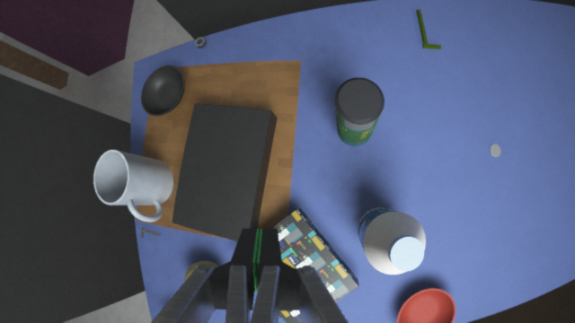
### Estimate, in the real 3D scene, the distance from the bowl at (428,308) to the box at (224,170).
1. 37.5 centimetres
2. 21.7 centimetres
1.

### From this vantage point, how far off is the spot at pixel (96,231)?
1. 65.8 centimetres
2. 37.7 centimetres
3. 21.6 centimetres
4. 114.8 centimetres
1.

### Give me the depth of the bottle at (384,236).
1. 83.9 centimetres
2. 24.5 centimetres
3. 45.3 centimetres
4. 13.2 centimetres
2.

